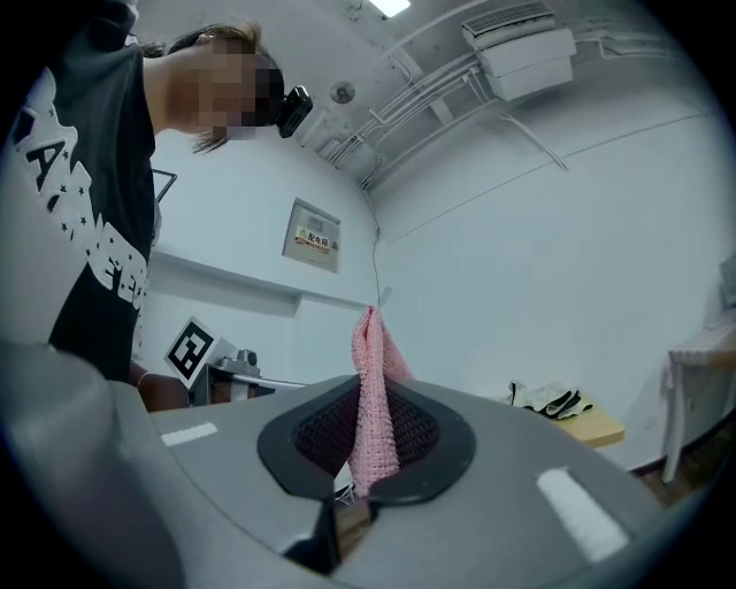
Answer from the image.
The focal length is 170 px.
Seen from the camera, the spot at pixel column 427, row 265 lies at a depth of 1344 mm.
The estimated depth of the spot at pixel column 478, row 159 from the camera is 1137 mm.
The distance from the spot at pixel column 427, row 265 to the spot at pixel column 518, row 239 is 680 mm.
